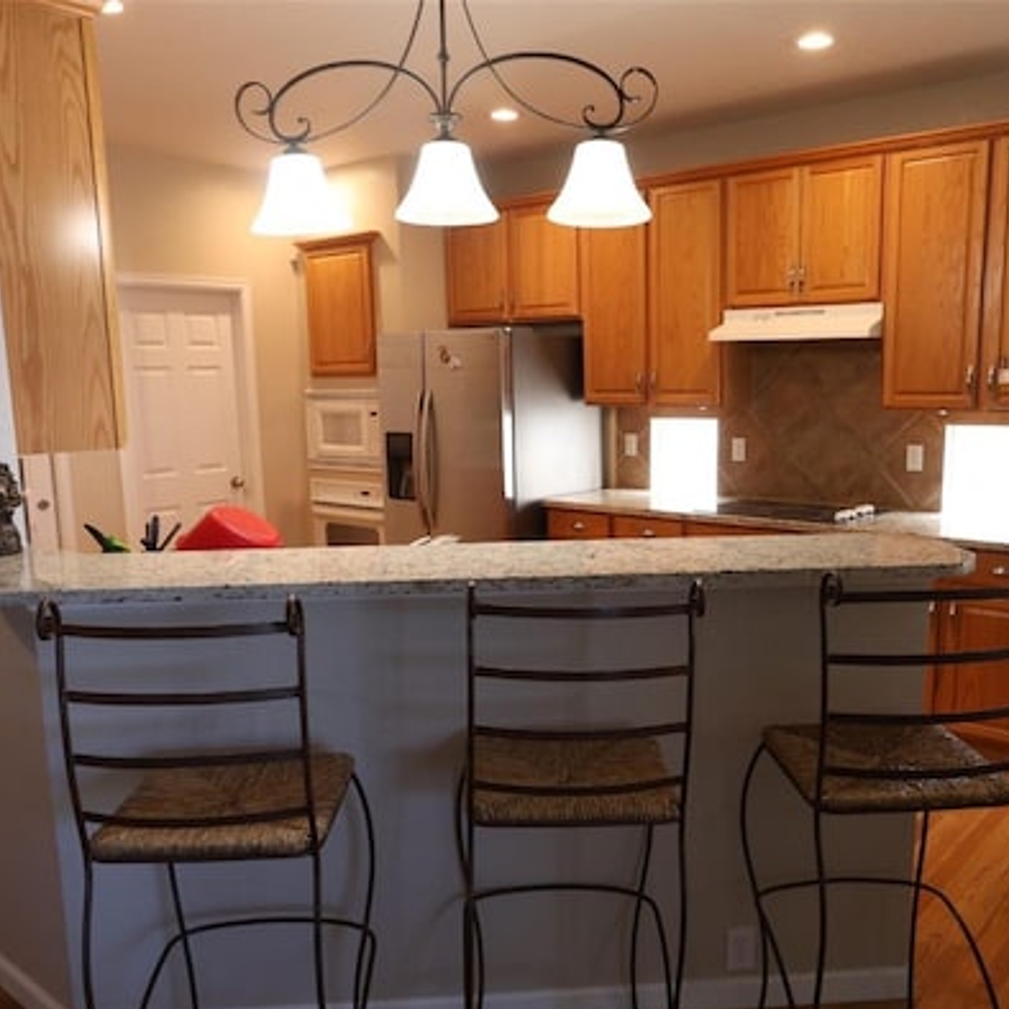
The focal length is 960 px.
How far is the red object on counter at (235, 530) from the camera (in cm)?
274.4
